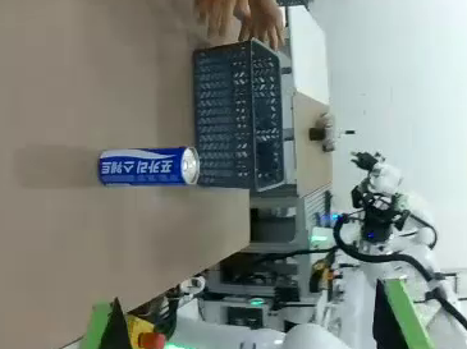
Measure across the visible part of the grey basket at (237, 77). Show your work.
Actual span ≈ 27.4 cm
Opposite edges: (235, 44), (241, 187)
Apparent span = √((241 - 235)² + (187 - 44)²) = 143 px
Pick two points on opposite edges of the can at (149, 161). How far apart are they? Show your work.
Actual span ≈ 4.8 cm
Opposite edges: (149, 148), (149, 184)
Apparent span = 184 - 148 = 36 px
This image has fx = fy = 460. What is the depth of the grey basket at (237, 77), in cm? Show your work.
Distance = focal length · actual span / apparent span = 460 · 27.4 / 143 = 88.1 cm
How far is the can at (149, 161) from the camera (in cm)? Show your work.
Distance = focal length · actual span / apparent span = 460 · 4.8 / 36 = 61.3 cm
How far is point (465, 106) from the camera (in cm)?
386.0
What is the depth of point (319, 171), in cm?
322.5
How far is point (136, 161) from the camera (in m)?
0.604
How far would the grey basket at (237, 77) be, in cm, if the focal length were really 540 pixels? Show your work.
Distance = focal length · actual span / apparent span = 540 · 27.4 / 143 = 103.5 cm
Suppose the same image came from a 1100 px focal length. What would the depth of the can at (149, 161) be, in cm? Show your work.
Distance = focal length · actual span / apparent span = 1100 · 4.8 / 36 = 146.7 cm
